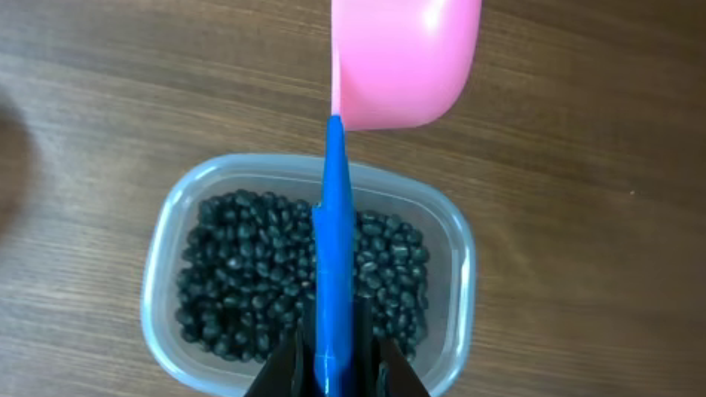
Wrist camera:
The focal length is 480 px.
**Estimate the distance between the camera and point column 222, row 341. Roughly is fine.**
The distance from the camera to point column 222, row 341 is 25 centimetres.

**How do point column 167, row 353 and point column 455, row 391 compare, which is closer to the camera?**
Of point column 167, row 353 and point column 455, row 391, the camera is closer to point column 167, row 353.

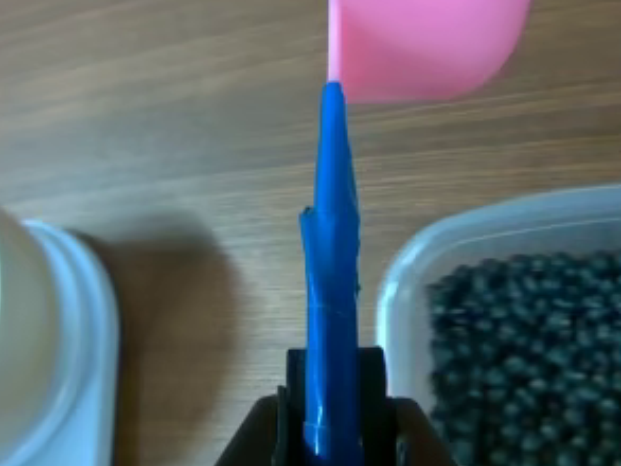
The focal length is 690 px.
**Estimate the distance between the camera and point column 388, row 293. Roughly is fine.**
The distance from the camera to point column 388, row 293 is 27 centimetres.

**How do point column 573, row 437 and point column 11, row 24 compare, which is closer to the camera?**
Of point column 573, row 437 and point column 11, row 24, the camera is closer to point column 573, row 437.

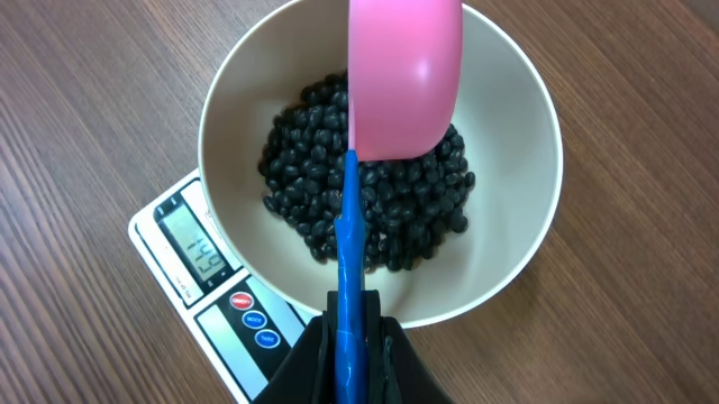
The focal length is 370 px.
**Estimate the distance between the camera and point column 604, row 320. Roughly is fine.**
The distance from the camera to point column 604, row 320 is 26 centimetres.

**How do point column 38, row 267 and point column 308, row 163 compare, which is closer to the camera?**
Of point column 38, row 267 and point column 308, row 163, the camera is closer to point column 308, row 163.

